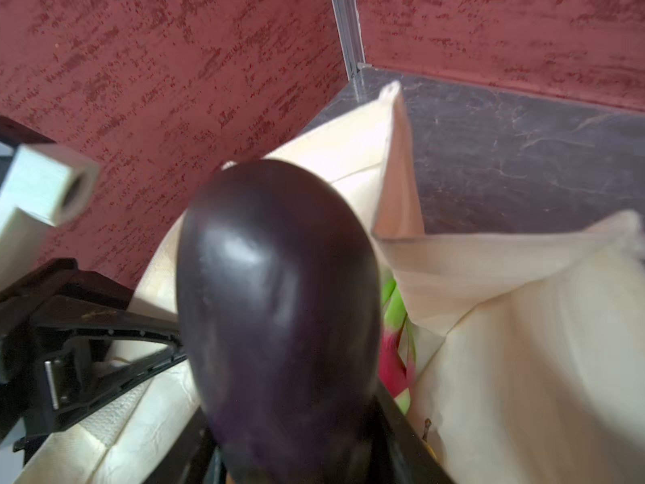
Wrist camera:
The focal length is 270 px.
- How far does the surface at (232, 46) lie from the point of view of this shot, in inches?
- Approximately 18.4 in.
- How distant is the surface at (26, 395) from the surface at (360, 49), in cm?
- Roughly 76.1 cm.
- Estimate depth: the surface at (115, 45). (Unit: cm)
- Depth: 35.5 cm.
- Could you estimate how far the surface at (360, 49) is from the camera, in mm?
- That's 646 mm.
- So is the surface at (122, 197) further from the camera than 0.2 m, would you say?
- Yes
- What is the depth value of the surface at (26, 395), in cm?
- It's about 12.5 cm away.
